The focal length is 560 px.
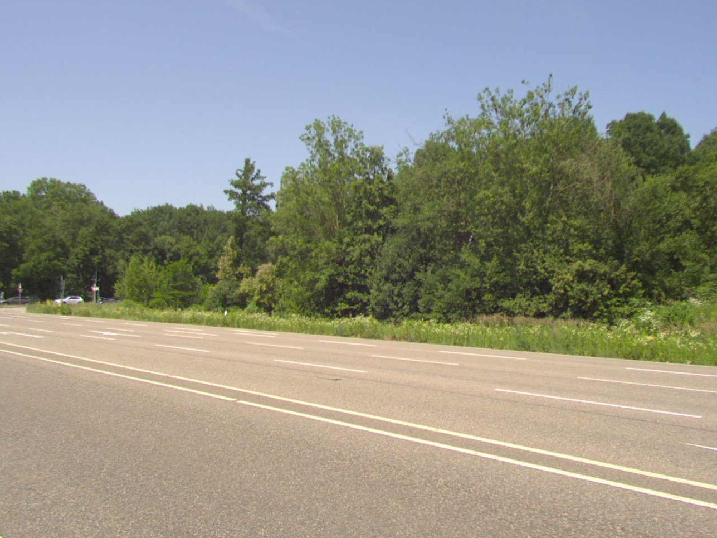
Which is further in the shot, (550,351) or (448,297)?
(448,297)

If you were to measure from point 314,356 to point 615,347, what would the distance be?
33.6 ft

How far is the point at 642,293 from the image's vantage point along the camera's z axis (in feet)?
94.6

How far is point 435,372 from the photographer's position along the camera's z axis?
12.5 m

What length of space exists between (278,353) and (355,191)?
87.3 ft

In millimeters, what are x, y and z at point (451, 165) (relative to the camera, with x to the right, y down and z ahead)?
(5816, -6284, 34681)

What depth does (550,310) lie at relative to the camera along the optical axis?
101 feet

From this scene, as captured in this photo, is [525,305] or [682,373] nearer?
[682,373]

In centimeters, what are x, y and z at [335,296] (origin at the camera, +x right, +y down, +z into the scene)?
(-171, 203, 4212)

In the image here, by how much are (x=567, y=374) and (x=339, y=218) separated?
31646mm

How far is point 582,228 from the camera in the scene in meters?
31.3

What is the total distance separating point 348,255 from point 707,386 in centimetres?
3099

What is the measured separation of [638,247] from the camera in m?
32.1

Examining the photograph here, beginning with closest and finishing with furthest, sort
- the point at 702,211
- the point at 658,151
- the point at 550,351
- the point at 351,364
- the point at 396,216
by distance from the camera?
the point at 351,364 → the point at 550,351 → the point at 702,211 → the point at 396,216 → the point at 658,151

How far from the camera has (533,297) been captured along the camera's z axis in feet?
108

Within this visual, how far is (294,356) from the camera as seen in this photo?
15.8 meters

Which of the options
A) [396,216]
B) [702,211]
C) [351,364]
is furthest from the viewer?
[396,216]

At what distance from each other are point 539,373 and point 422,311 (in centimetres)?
2326

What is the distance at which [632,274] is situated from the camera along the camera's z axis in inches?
1232

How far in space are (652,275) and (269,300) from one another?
48.3 metres

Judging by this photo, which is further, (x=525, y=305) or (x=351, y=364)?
(x=525, y=305)

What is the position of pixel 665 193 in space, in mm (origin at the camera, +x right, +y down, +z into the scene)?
(16154, -3858, 29157)

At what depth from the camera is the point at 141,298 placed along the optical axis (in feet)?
263
